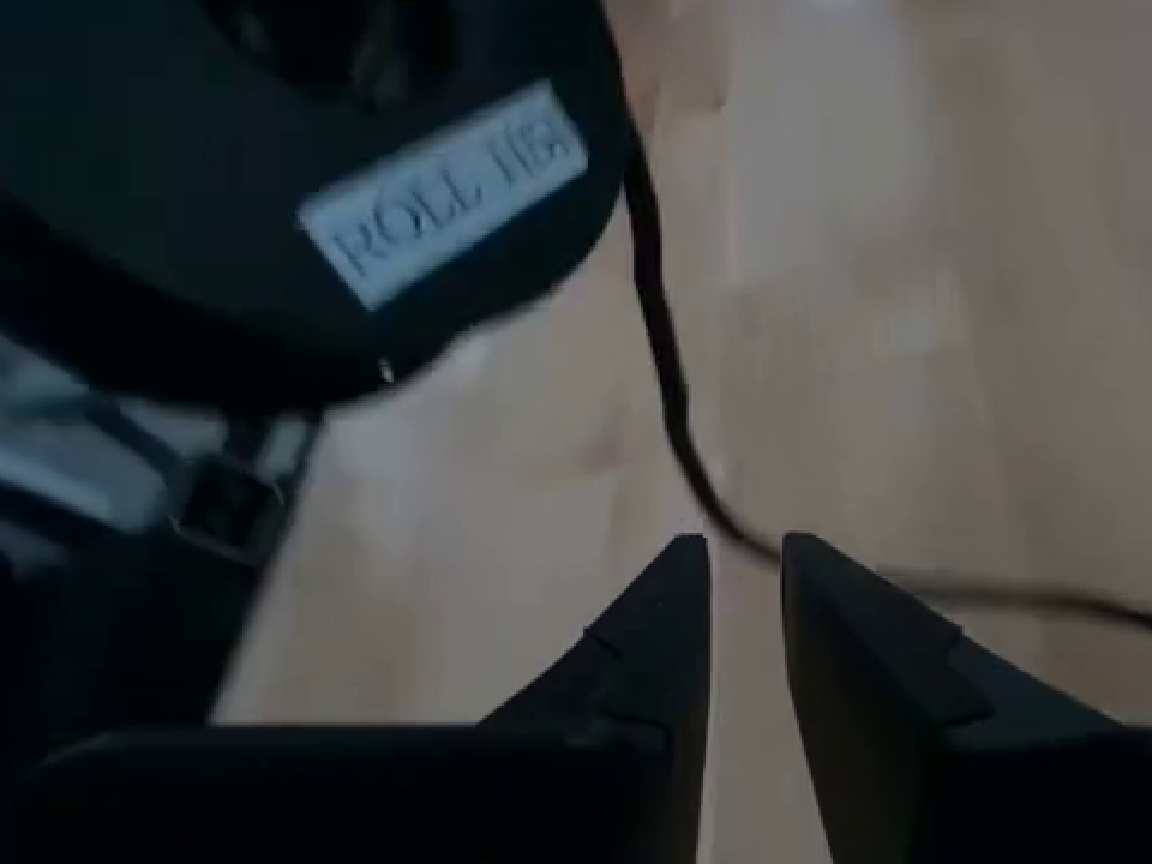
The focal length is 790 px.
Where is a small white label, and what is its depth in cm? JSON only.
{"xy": [402, 217], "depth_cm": 8.0}
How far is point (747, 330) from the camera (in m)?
0.29
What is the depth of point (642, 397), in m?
0.30
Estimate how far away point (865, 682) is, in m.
0.07
